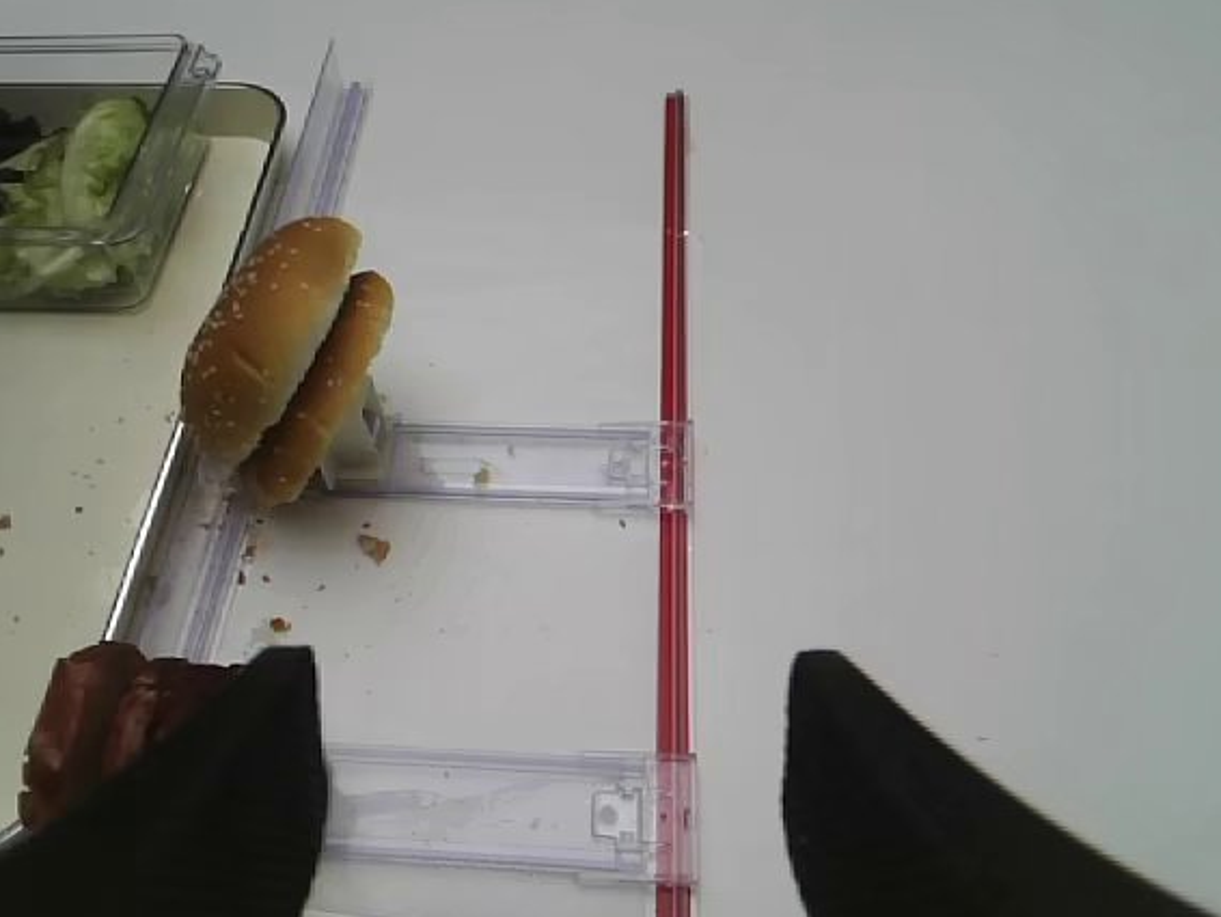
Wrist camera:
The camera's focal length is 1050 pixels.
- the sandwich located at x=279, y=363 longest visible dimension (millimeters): 84
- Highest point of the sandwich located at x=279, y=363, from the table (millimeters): 102
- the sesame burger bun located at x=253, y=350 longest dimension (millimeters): 84
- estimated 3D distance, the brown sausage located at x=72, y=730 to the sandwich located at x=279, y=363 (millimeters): 114
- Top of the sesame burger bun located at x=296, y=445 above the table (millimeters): 78
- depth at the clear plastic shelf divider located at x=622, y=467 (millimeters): 396
